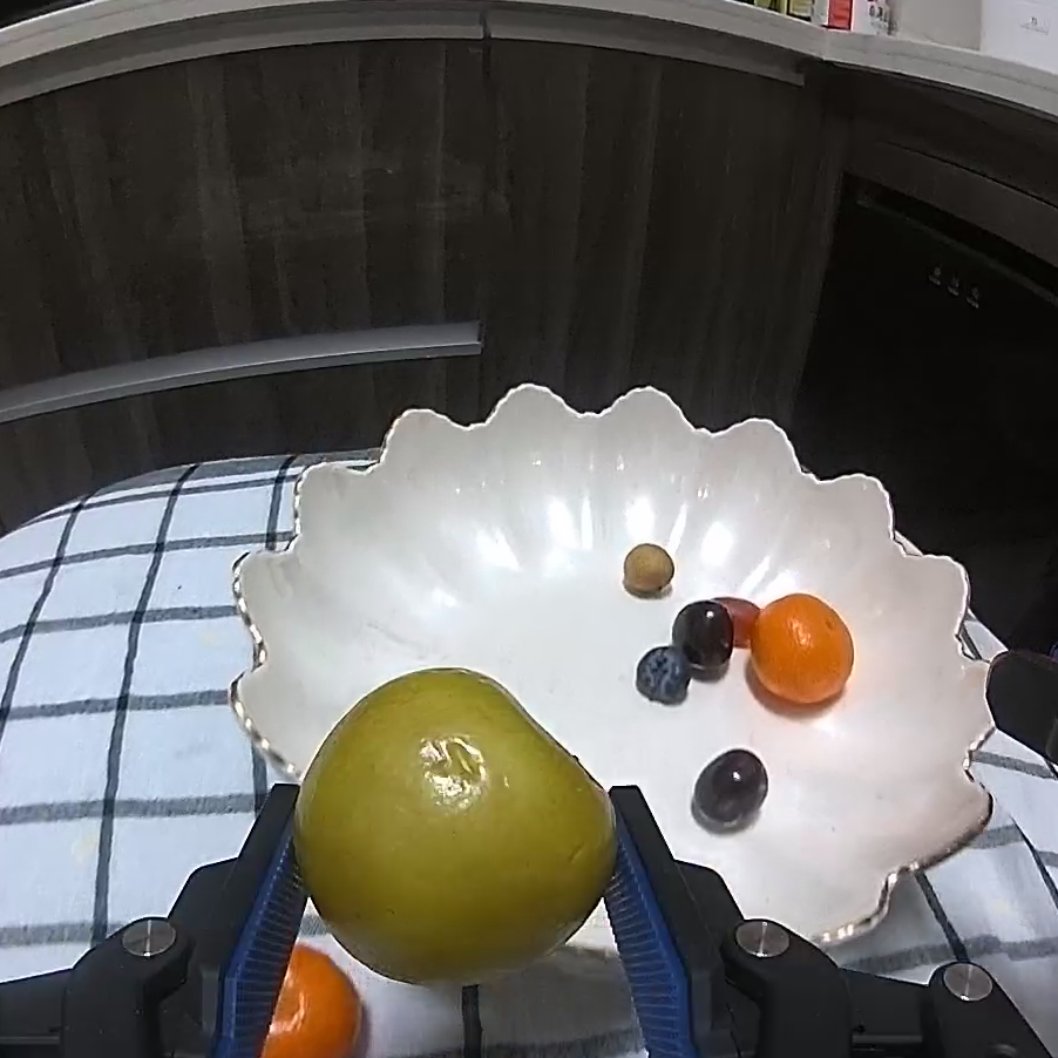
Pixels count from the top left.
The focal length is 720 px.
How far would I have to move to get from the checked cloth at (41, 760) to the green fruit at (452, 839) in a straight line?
24.5 cm.
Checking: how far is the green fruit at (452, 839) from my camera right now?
8.6 cm.
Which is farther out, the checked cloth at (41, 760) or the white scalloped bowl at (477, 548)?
The white scalloped bowl.
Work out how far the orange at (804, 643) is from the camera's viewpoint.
25.9 cm.
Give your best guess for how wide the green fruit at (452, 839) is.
4.3 cm.
